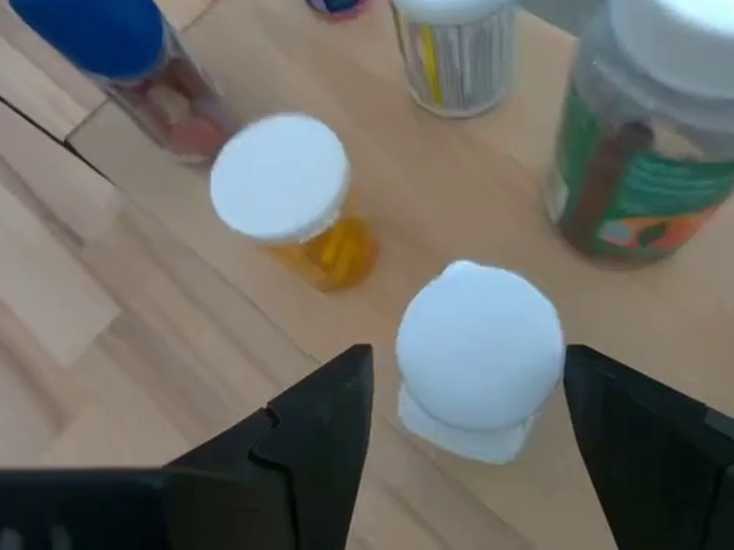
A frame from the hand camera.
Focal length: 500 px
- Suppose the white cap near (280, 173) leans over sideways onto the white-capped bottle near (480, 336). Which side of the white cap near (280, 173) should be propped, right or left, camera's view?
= right
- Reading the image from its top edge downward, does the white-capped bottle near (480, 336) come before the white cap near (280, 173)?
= no
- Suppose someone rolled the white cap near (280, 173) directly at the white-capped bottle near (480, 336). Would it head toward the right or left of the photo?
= right
